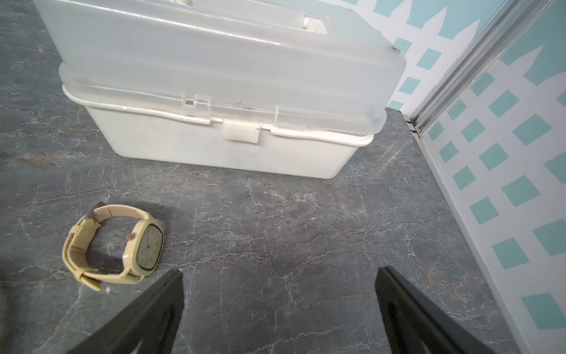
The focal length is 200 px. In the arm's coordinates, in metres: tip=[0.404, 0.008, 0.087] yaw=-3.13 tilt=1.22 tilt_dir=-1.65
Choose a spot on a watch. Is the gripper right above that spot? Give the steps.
Watch: pixel (144, 245)
Going straight down, the gripper lands at: (256, 314)
Offset right in the image ≈ -0.086 m
Offset up in the image ≈ 0.030 m
Image right, in the arm's axes = (cos(yaw), sin(yaw)) = (cos(-3.13), sin(-3.13)) = (-1.000, -0.012)
Image up, in the arm's axes = (-sin(yaw), cos(yaw)) = (0.012, -1.000)
Move = offset right · image right + offset up · image up = -0.086 · (-1.000, -0.012) + 0.030 · (0.012, -1.000) = (0.086, -0.029) m
New position = tip + move = (0.404, 0.008) + (0.086, -0.029) = (0.490, -0.021) m
Length of the move = √(0.086² + (-0.029)²) = 0.091 m
Lined up (within 0.02 m)? 0.091 ≥ 0.02, so no
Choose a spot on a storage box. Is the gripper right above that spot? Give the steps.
Storage box: pixel (236, 84)
Going straight down, the gripper lands at: (256, 314)
Offset right in the image ≈ -0.041 m
Offset up in the image ≈ 0.125 m
Image right, in the arm's axes = (cos(yaw), sin(yaw)) = (cos(-3.13), sin(-3.13)) = (-1.000, -0.012)
Image up, in the arm's axes = (-sin(yaw), cos(yaw)) = (0.012, -1.000)
Move = offset right · image right + offset up · image up = -0.041 · (-1.000, -0.012) + 0.125 · (0.012, -1.000) = (0.043, -0.125) m
New position = tip + move = (0.404, 0.008) + (0.043, -0.125) = (0.447, -0.117) m
Length of the move = √(0.043² + (-0.125)²) = 0.132 m
Lined up (within 0.02 m)? 0.132 ≥ 0.02, so no
